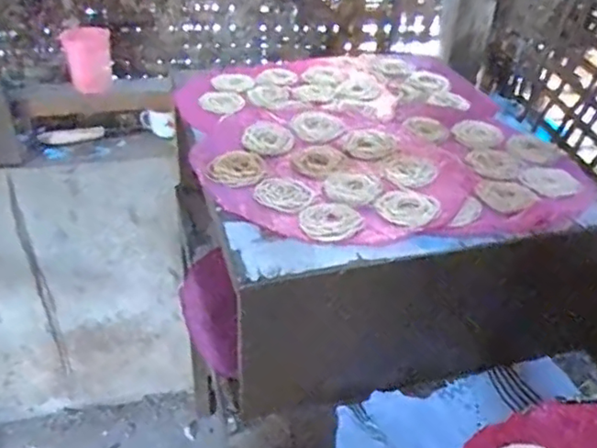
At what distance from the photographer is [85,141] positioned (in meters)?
1.268

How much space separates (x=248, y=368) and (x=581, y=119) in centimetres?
70.8

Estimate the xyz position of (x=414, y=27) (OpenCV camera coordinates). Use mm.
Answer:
(267, -451, 1387)

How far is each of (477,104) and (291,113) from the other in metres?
0.333

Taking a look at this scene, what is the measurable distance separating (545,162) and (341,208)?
12.77 inches

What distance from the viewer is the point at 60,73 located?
4.134 ft

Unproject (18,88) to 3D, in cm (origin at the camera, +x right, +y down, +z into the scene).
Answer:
(-55.2, -26.7, 118.1)

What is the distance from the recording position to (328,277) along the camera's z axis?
0.680 m

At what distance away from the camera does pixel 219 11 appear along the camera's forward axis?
1.270 metres

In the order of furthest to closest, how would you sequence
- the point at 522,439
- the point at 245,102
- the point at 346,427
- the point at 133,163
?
the point at 133,163 → the point at 245,102 → the point at 346,427 → the point at 522,439

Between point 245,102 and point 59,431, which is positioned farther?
point 59,431

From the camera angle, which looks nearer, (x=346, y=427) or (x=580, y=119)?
(x=346, y=427)

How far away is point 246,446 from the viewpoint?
753 mm

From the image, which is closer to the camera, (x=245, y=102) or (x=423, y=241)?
(x=423, y=241)

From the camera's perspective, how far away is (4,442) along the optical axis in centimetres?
159.6

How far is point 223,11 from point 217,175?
616 millimetres

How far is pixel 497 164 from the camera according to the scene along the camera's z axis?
0.864m

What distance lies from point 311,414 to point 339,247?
0.237 metres

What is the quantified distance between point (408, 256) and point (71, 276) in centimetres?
96.2

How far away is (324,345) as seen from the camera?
759mm

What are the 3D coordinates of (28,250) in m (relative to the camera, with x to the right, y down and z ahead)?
(-0.609, 0.059, 1.352)

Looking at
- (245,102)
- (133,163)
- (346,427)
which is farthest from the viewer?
(133,163)

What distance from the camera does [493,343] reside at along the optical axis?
32.25 inches
